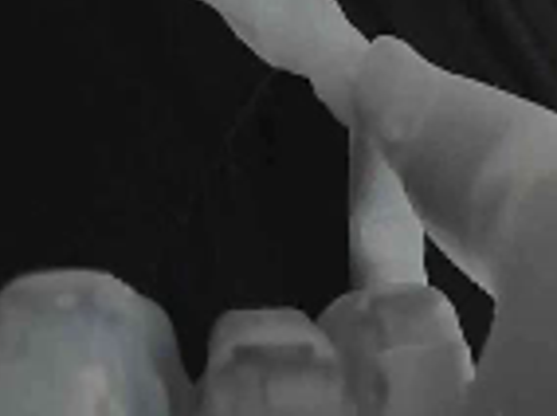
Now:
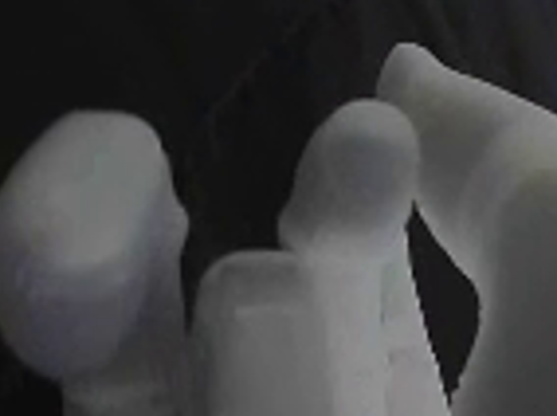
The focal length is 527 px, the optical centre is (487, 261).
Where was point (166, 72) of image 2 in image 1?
[169, 109]
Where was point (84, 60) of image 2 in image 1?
[71, 122]
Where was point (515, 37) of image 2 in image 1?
out of view
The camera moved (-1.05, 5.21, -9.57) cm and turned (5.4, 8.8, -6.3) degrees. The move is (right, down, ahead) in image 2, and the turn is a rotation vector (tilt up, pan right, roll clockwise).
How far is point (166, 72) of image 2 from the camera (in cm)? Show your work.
In image 1: (169, 109)
Lens distortion: too large to triangulate
Estimated depth ≈ 51.1 cm
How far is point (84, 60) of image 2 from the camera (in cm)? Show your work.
In image 1: (71, 122)
Lens distortion: too large to triangulate
Estimated depth ≈ 42.6 cm
